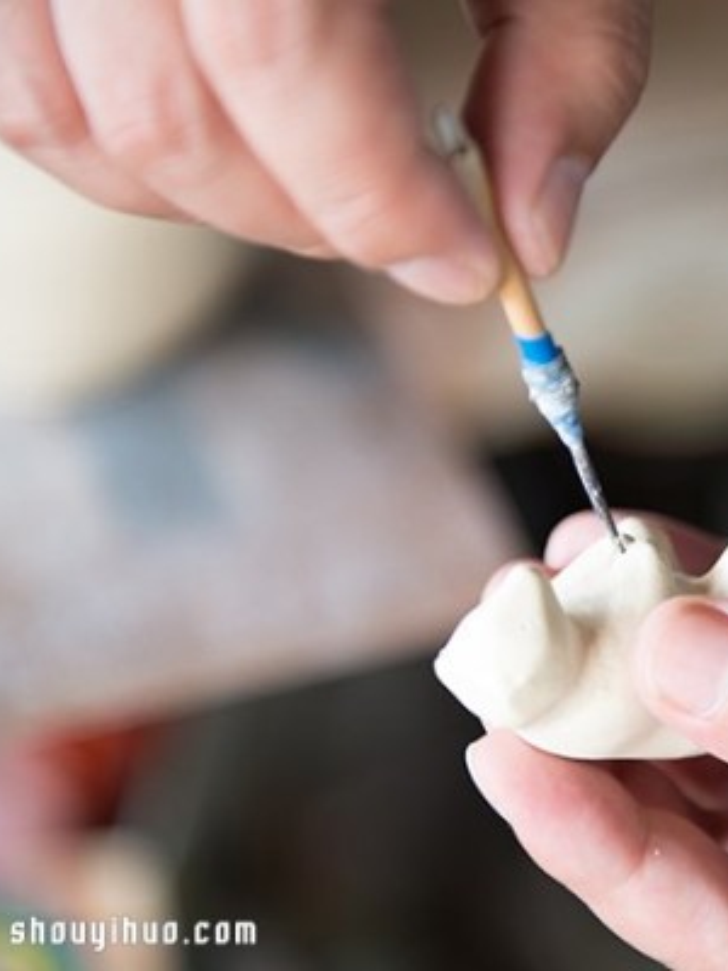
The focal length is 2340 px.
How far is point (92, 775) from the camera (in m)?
0.614
